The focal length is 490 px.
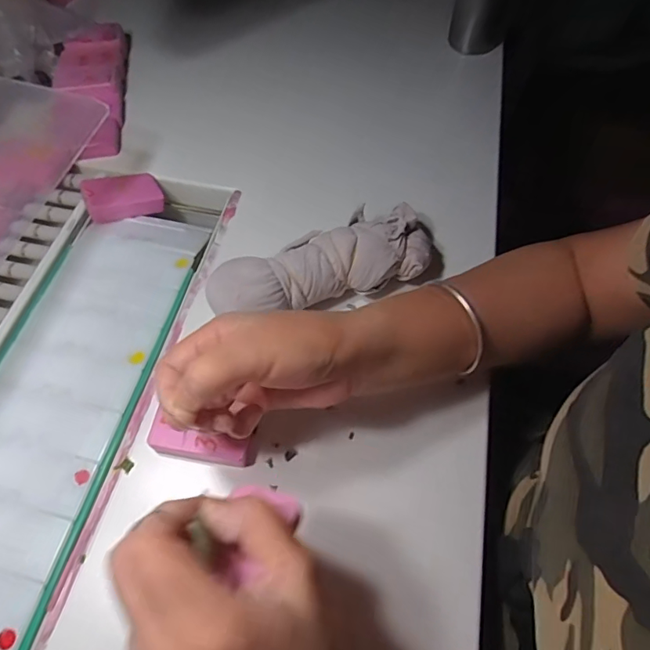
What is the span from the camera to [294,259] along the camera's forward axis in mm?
392

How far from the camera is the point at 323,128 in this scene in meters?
0.884

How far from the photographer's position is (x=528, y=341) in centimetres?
35.3

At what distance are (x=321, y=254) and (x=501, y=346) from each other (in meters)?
0.149

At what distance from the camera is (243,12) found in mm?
796

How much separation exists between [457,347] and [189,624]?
21.1 cm

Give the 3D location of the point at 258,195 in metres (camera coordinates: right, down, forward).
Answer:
(-0.134, -0.262, 0.971)

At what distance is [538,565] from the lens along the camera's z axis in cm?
28.3

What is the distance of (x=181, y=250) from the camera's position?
44.3cm

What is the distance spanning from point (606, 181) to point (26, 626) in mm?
1433

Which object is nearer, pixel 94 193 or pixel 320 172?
pixel 94 193

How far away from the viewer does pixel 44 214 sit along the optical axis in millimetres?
472

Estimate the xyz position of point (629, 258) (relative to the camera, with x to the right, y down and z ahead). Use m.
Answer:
(0.187, -0.042, 0.315)

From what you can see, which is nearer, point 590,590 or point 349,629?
point 590,590

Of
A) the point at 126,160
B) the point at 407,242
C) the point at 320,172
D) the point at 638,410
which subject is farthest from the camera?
the point at 320,172

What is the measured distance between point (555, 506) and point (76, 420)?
0.321 metres

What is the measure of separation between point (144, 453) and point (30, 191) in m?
0.305

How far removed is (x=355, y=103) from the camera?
0.860 metres

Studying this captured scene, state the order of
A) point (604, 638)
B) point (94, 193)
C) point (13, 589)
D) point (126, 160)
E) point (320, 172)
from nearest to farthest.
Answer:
point (604, 638) < point (13, 589) < point (94, 193) < point (126, 160) < point (320, 172)

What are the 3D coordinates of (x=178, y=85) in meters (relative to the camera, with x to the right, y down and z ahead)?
(-0.229, -0.373, 0.738)

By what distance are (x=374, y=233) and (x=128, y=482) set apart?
265 millimetres

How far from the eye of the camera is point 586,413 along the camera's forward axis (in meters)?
0.283

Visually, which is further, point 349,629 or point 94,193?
point 94,193
